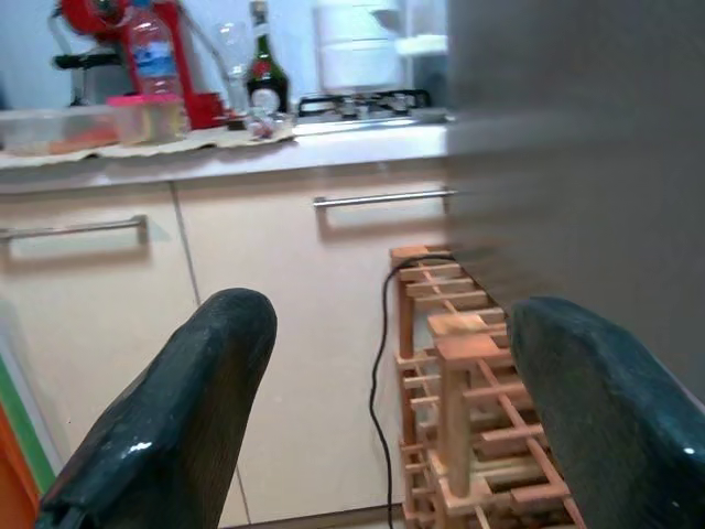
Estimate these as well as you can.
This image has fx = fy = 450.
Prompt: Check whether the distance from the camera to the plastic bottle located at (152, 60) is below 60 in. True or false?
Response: True.

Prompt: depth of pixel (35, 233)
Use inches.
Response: Maybe 23.5 in.

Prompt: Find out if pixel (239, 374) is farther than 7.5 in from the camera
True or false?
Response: False.

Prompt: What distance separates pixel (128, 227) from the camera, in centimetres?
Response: It's roughly 60.5 cm from the lens.

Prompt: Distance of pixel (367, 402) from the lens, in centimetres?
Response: Roughly 78.1 cm from the viewpoint.

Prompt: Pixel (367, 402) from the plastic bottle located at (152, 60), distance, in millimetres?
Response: The distance is about 683 mm.

